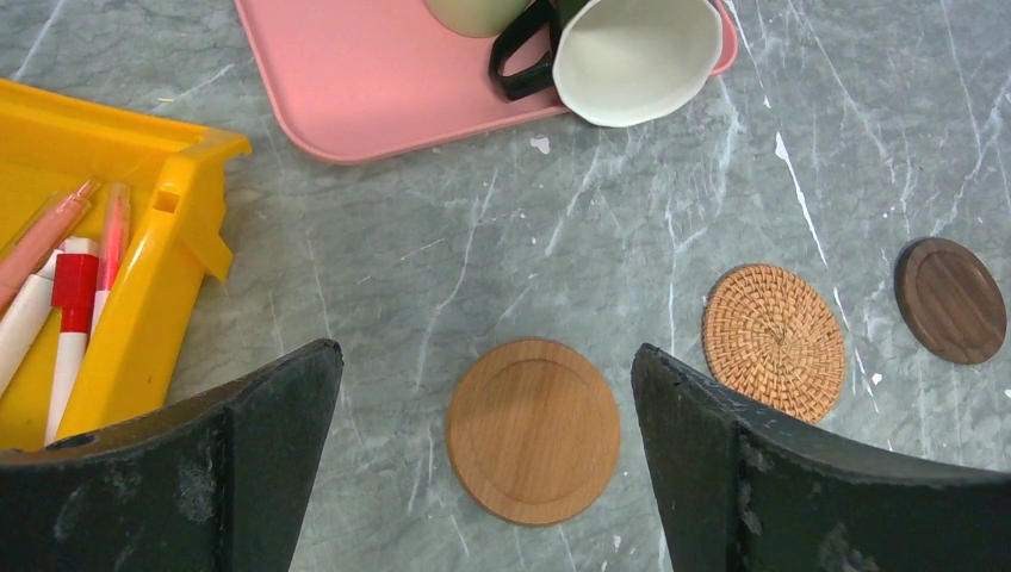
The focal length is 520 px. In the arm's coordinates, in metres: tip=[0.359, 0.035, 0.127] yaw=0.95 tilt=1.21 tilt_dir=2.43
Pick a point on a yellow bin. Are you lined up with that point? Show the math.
Yellow bin: pixel (72, 140)
Going straight down, the gripper lands at: (438, 393)
Offset right in the picture ≈ -0.161 m
Offset up in the picture ≈ 0.093 m
Picture right, in the arm's axes = (cos(yaw), sin(yaw)) = (cos(0.95), sin(0.95)) = (0.582, 0.813)
Picture up, in the arm's axes = (-sin(yaw), cos(yaw)) = (-0.813, 0.582)
Move = offset right × picture right + offset up × picture up = -0.161 × (0.582, 0.813) + 0.093 × (-0.813, 0.582) = (-0.169, -0.077) m
Goal = tip + move = (0.359, 0.035) + (-0.169, -0.077) = (0.190, -0.042) m
Length of the move = √((-0.169)² + (-0.077)²) = 0.186 m
Lined up (within 0.02 m)? 0.186 ≥ 0.02, so no
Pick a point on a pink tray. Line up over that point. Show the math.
Pink tray: pixel (380, 89)
Going straight down, the gripper lands at: (438, 393)
Offset right in the picture ≈ -0.041 m
Offset up in the picture ≈ 0.165 m
Picture right, in the arm's axes = (cos(yaw), sin(yaw)) = (cos(0.95), sin(0.95)) = (0.582, 0.813)
Picture up, in the arm's axes = (-sin(yaw), cos(yaw)) = (-0.813, 0.582)
Move = offset right × picture right + offset up × picture up = -0.041 × (0.582, 0.813) + 0.165 × (-0.813, 0.582) = (-0.158, 0.063) m
Goal = tip + move = (0.359, 0.035) + (-0.158, 0.063) = (0.201, 0.098) m
Length of the move = √((-0.158)² + 0.063²) = 0.170 m
Lined up before the move (within 0.02 m)? 0.170 ≥ 0.02, so no
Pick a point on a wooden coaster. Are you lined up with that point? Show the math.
Wooden coaster: pixel (532, 423)
Going straight down, the gripper lands at: (438, 393)
Offset right in the picture ≈ 0.047 m
Offset up in the picture ≈ -0.013 m
Picture right, in the arm's axes = (cos(yaw), sin(yaw)) = (cos(0.95), sin(0.95)) = (0.582, 0.813)
Picture up, in the arm's axes = (-sin(yaw), cos(yaw)) = (-0.813, 0.582)
Move = offset right × picture right + offset up × picture up = 0.047 × (0.582, 0.813) + (-0.013) × (-0.813, 0.582) = (0.038, 0.031) m
Goal = tip + move = (0.359, 0.035) + (0.038, 0.031) = (0.397, 0.066) m
Length of the move = √(0.038² + 0.031²) = 0.049 m
Lined up (within 0.02 m)? 0.049 ≥ 0.02, so no
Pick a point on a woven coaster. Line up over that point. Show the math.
Woven coaster: pixel (770, 328)
Going straight down, the gripper lands at: (438, 393)
Offset right in the picture ≈ 0.197 m
Offset up in the picture ≈ 0.045 m
Picture right, in the arm's axes = (cos(yaw), sin(yaw)) = (cos(0.95), sin(0.95)) = (0.582, 0.813)
Picture up, in the arm's axes = (-sin(yaw), cos(yaw)) = (-0.813, 0.582)
Move = offset right × picture right + offset up × picture up = 0.197 × (0.582, 0.813) + 0.045 × (-0.813, 0.582) = (0.078, 0.186) m
Goal = tip + move = (0.359, 0.035) + (0.078, 0.186) = (0.437, 0.221) m
Length of the move = √(0.078² + 0.186²) = 0.202 m
Lined up before the move (within 0.02 m)? 0.202 ≥ 0.02, so no
